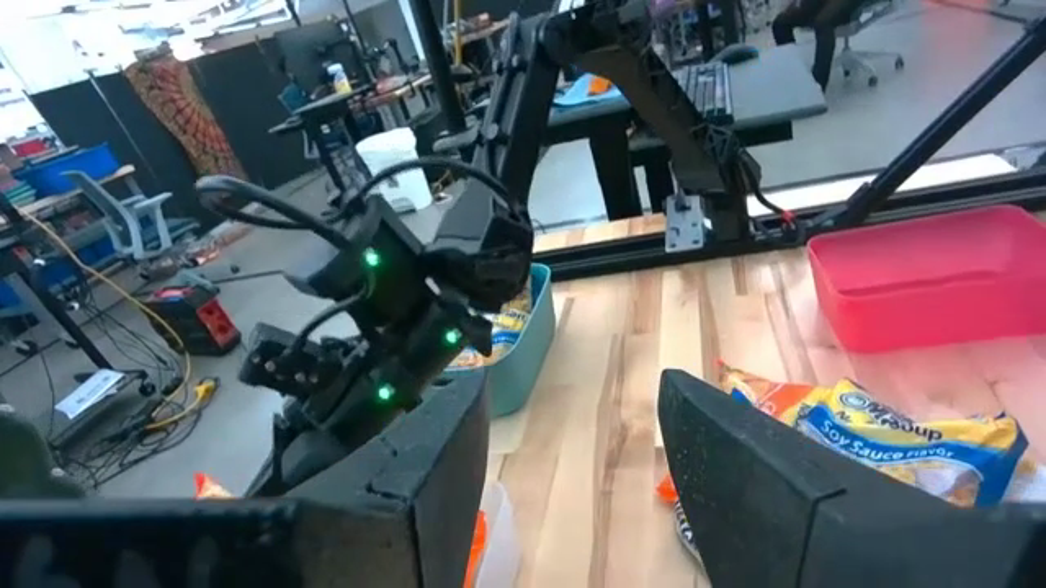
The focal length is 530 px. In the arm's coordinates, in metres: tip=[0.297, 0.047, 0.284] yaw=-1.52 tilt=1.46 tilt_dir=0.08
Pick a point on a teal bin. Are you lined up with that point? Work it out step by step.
Teal bin: at (514, 373)
Where the gripper would land if it went straight down: below the picture
Error right in the picture ≈ -0.091 m
Error up in the picture ≈ 0.359 m
Picture right, in the arm's axes = (cos(yaw), sin(yaw)) = (cos(-1.52), sin(-1.52)) = (0.051, -0.999)
Picture up, in the arm's axes = (-sin(yaw), cos(yaw)) = (0.999, 0.051)
Move = error right · picture right + error up · picture up = -0.091 · (0.051, -0.999) + 0.359 · (0.999, 0.051) = (0.354, 0.109) m
Goal = tip + move = (0.297, 0.047) + (0.354, 0.109) = (0.651, 0.156) m
Length of the move = √(0.354² + 0.109²) = 0.370 m
Lined up (within 0.02 m)? 0.370 ≥ 0.02, so no
